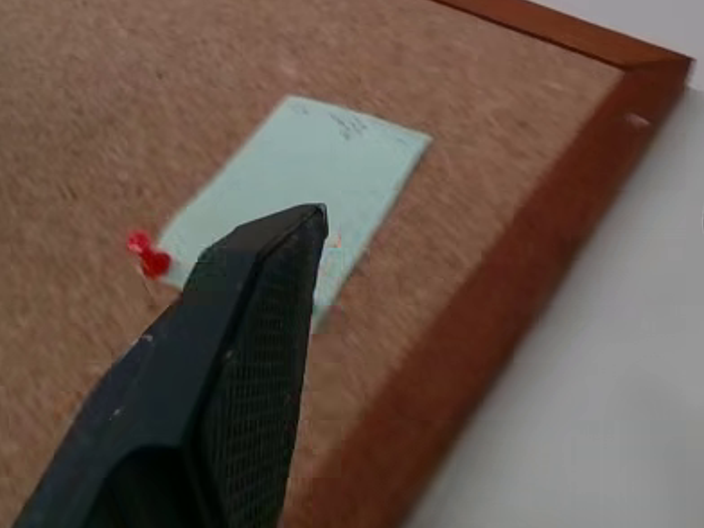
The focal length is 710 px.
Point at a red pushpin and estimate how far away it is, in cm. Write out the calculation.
Location: (155, 261)
Endpoints: (130, 238), (164, 273)
Size in pixels = √((164 - 130)² + (273 - 238)²) = 49 px
Physical size ≈ 1.2 cm
Distance from the camera = focal length × physical size / size in pixels = 710 × 1.2 / 49 = 17.4 cm
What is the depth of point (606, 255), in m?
0.191
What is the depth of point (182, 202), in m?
0.193
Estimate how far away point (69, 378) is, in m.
0.156
